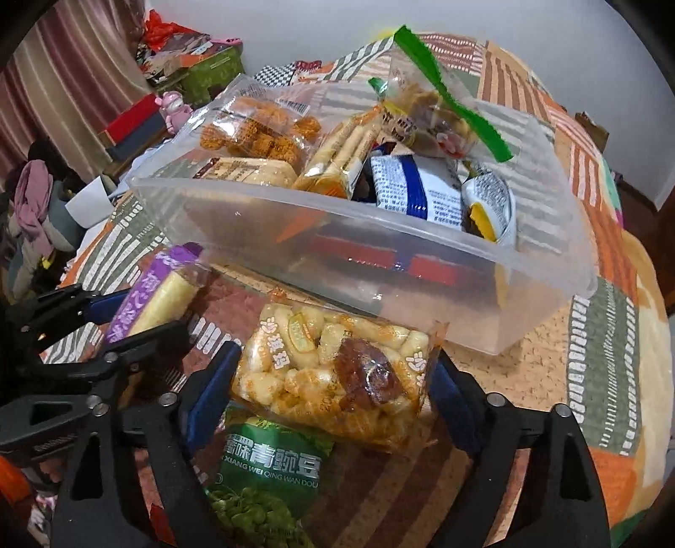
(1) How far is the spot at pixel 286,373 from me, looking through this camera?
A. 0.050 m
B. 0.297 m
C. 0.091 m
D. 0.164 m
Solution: C. 0.091 m
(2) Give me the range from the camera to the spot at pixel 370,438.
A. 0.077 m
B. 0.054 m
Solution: A. 0.077 m
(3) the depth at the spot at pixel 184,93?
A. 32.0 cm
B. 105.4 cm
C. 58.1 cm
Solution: B. 105.4 cm
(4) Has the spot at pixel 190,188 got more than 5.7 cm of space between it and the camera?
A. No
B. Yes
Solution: B. Yes
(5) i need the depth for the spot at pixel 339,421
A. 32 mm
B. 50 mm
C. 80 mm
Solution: C. 80 mm
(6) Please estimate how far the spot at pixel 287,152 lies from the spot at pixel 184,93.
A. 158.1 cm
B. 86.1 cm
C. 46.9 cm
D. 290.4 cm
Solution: A. 158.1 cm
